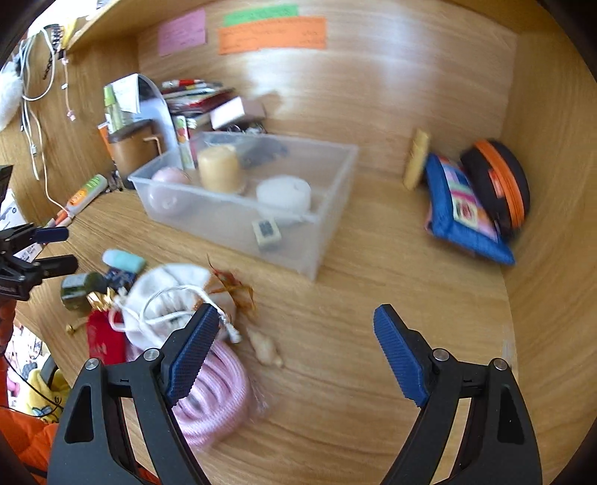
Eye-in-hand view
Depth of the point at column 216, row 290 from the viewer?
Estimated at 15.1 centimeters.

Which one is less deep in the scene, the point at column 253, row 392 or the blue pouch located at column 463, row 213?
The point at column 253, row 392 is nearer the lens.

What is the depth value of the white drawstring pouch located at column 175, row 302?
Close to 12.8 centimeters.

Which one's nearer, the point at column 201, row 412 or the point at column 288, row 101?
That would be the point at column 201, row 412.

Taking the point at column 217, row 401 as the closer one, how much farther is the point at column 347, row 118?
About 22.0 centimeters.

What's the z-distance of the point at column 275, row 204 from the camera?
About 25.0 centimeters from the camera.

